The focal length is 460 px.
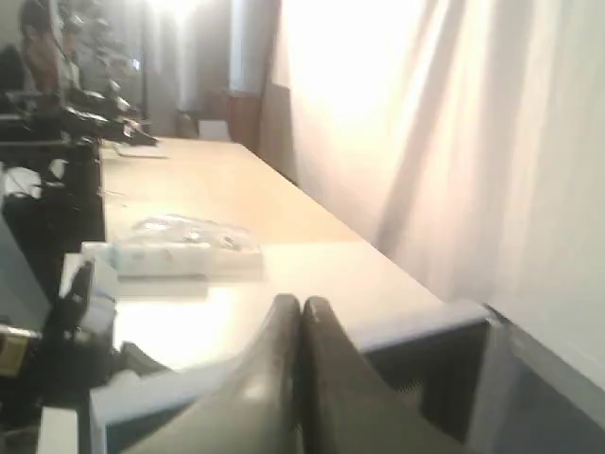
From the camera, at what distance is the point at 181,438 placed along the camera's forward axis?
6.0 cm

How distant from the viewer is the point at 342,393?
75mm

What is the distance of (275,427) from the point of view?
0.210 ft

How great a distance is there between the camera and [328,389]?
0.250 ft

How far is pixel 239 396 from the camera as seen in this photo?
0.237 feet

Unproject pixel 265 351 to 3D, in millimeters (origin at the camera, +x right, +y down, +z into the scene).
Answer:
(-7, 27, 88)

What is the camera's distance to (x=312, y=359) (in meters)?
0.089

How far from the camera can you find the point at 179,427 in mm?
64

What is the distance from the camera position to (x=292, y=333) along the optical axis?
95 mm

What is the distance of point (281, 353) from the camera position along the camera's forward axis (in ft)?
0.287

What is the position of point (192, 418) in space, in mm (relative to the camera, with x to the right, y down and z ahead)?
(-15, 30, 67)

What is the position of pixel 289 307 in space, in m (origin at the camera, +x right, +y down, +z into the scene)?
(-0.003, 0.023, 0.108)

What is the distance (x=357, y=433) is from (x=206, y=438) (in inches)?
0.79
